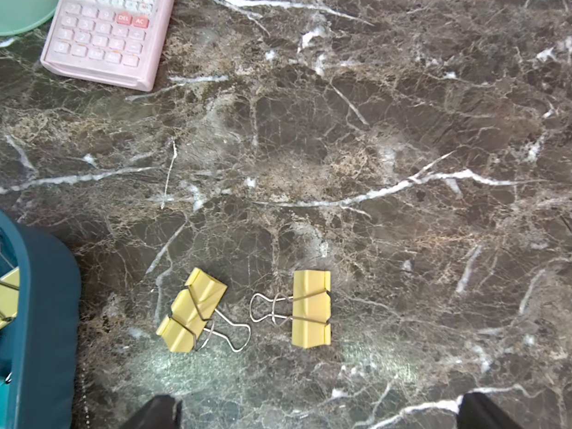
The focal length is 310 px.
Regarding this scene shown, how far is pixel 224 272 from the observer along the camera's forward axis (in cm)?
24.0

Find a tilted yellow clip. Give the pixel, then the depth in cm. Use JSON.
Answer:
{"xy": [191, 311], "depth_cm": 21.4}

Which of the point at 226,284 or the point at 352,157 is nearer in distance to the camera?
the point at 226,284

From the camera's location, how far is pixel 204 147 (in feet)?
0.856

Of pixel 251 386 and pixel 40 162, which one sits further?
pixel 40 162

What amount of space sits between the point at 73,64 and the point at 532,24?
398 mm

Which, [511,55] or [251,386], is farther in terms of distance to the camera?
[511,55]

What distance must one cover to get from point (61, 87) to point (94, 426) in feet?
0.790

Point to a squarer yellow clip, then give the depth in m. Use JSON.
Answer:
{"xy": [311, 308], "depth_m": 0.215}

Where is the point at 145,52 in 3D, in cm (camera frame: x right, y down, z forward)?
(-10.6, -11.5, 26.0)

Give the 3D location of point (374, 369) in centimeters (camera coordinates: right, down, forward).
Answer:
(6.7, 11.0, 22.3)

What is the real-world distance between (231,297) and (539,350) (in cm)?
24.6

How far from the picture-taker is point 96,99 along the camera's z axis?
0.887 ft

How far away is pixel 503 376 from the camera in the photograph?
22.0 centimetres

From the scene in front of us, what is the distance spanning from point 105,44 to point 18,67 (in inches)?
3.04

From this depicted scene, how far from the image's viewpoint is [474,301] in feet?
0.761

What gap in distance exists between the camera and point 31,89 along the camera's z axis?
0.273 m

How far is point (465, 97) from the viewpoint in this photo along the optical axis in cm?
26.9

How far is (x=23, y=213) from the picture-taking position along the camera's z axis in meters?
0.252
